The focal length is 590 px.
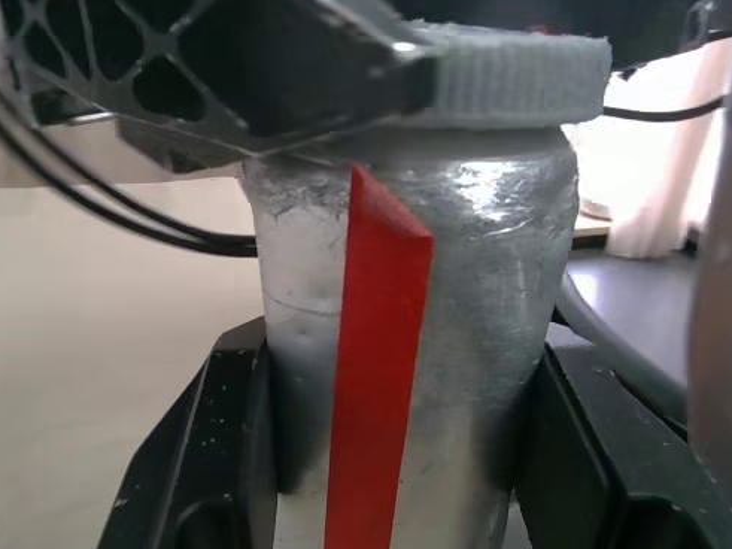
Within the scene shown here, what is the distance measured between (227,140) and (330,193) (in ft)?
0.04

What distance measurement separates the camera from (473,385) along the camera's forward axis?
70 mm

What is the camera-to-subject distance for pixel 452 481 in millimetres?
76

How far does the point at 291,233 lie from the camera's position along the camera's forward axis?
66 mm

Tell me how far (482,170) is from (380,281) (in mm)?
16

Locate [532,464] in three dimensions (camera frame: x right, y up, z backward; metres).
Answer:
(0.022, -0.026, -0.079)

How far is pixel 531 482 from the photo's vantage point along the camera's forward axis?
0.261ft

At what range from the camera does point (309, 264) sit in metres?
0.07

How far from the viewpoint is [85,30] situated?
2.46 inches

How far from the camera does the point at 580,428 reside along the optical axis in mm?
67

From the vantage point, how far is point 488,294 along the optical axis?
66 mm

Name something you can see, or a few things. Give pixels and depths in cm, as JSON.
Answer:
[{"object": "jar", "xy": [403, 416], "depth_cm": 7.0}, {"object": "lid", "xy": [509, 70], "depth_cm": 6.0}]

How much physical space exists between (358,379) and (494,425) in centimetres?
2.0

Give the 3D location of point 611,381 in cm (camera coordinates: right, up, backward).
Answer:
(3.1, -1.3, -7.5)

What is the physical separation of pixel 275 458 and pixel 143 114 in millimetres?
49
